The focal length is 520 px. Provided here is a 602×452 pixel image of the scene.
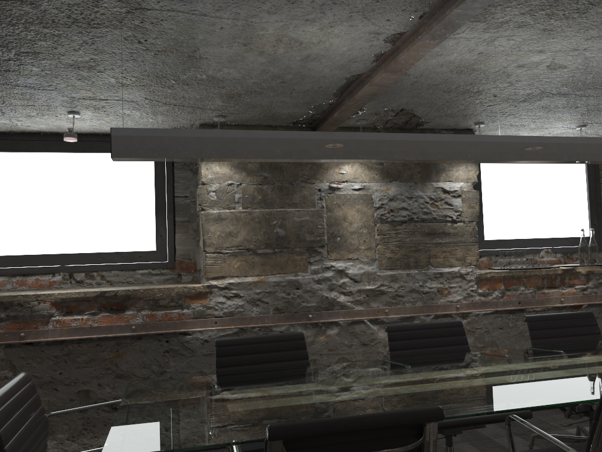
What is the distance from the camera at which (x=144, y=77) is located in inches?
101

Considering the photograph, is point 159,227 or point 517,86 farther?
point 159,227

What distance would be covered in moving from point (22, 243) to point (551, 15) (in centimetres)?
340

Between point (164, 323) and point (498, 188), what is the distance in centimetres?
294

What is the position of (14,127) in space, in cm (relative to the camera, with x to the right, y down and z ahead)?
(-189, -65, 344)

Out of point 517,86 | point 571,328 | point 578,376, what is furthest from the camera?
point 571,328

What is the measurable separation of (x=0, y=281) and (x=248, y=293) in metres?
1.66

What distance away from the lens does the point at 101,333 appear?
3253 millimetres

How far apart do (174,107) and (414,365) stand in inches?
78.2

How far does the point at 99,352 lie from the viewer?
3261 mm

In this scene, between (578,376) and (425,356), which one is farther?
(425,356)

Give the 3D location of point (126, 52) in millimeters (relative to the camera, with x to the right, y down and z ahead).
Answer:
(-756, -750, 2260)

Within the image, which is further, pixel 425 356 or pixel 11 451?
pixel 425 356

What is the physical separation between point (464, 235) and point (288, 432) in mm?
2952

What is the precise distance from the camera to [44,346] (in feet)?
10.5

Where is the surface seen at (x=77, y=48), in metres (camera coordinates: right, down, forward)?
(-0.94, -0.75, 2.20)

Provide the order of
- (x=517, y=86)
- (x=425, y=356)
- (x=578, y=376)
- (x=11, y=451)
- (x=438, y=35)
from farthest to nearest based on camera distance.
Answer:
(x=517, y=86) > (x=425, y=356) > (x=578, y=376) > (x=438, y=35) > (x=11, y=451)

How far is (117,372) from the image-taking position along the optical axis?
3284 millimetres

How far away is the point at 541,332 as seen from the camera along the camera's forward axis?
3.08 m

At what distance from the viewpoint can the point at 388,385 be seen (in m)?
2.10

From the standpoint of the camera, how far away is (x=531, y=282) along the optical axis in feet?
13.1

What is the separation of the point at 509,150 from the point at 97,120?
8.15 feet

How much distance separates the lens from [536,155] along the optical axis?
7.60 ft
